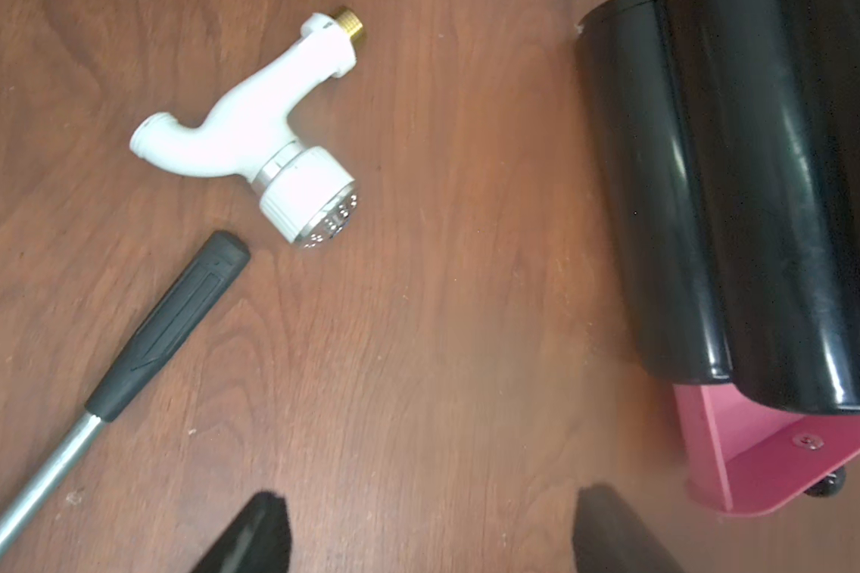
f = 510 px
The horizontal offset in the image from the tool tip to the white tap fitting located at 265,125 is 2.9 inches to the left.
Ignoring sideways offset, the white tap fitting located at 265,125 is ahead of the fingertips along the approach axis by 5.7 inches.
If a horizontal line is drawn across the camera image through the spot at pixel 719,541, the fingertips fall above it.
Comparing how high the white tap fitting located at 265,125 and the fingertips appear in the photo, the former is higher.
